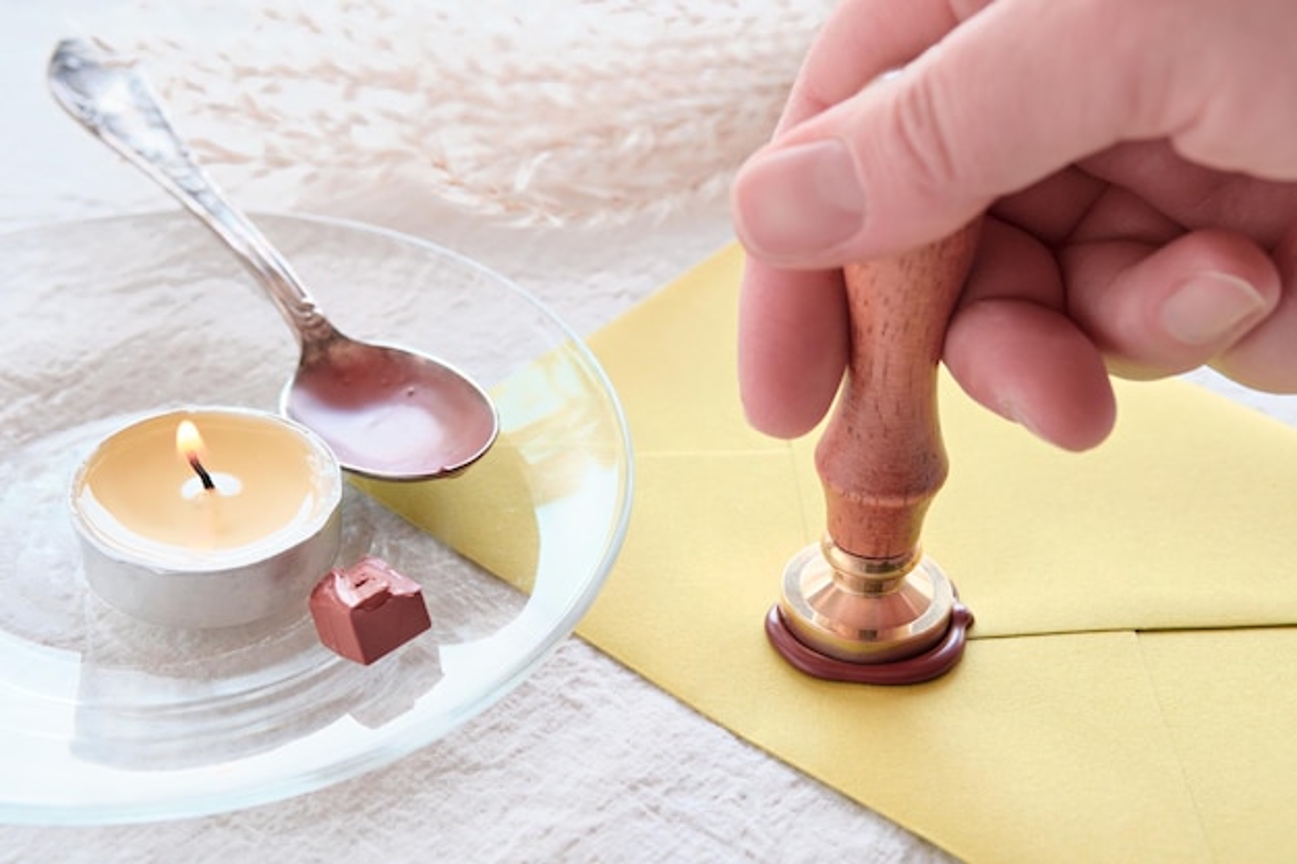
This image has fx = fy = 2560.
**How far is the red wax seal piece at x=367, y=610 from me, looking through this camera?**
Approximately 35.5 cm.

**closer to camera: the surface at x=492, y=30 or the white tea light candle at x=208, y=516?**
the white tea light candle at x=208, y=516

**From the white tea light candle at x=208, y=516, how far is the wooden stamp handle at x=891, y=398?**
That's roughly 10.5 cm.

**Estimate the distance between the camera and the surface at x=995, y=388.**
Roughly 35.1 cm.

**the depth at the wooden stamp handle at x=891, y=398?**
Approximately 35.1 cm.

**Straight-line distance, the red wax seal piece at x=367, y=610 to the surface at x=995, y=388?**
Best guess: 9.2 cm.

